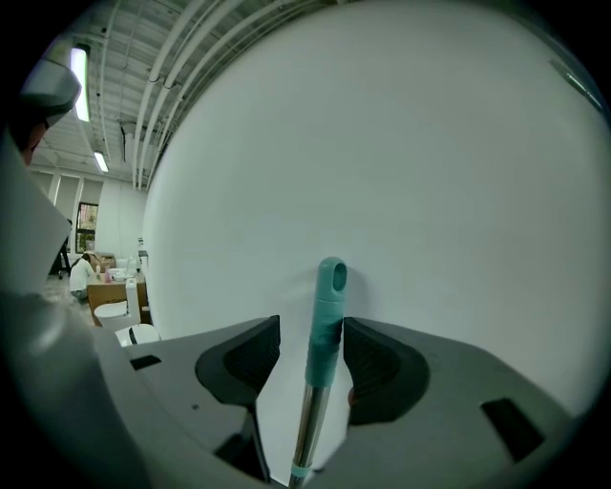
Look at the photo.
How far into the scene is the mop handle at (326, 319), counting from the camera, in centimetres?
10.2 cm or so.
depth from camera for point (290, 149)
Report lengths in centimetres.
It's 15.5 cm away.
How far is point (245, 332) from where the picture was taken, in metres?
I'd say 0.075 m.
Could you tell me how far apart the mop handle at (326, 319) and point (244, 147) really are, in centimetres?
Approximately 25.6 cm.
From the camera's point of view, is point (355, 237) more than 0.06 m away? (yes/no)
yes
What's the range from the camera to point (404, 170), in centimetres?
About 10.1 cm.
